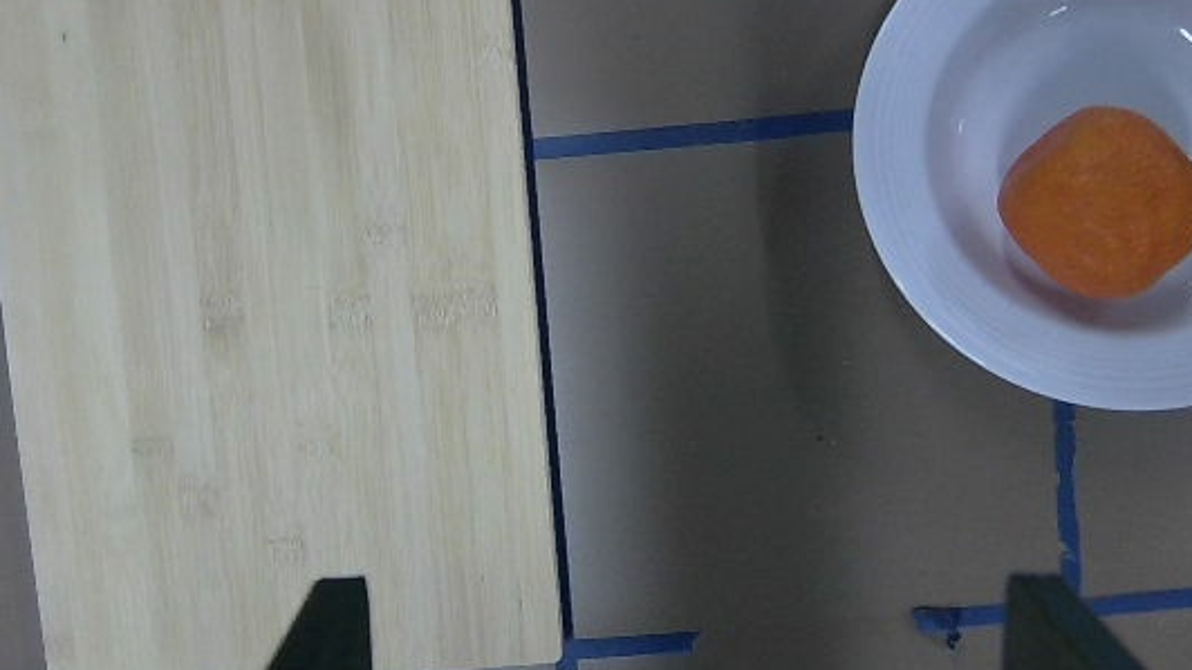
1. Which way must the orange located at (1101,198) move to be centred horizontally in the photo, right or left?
Left.
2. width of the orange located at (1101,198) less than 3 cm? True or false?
False.
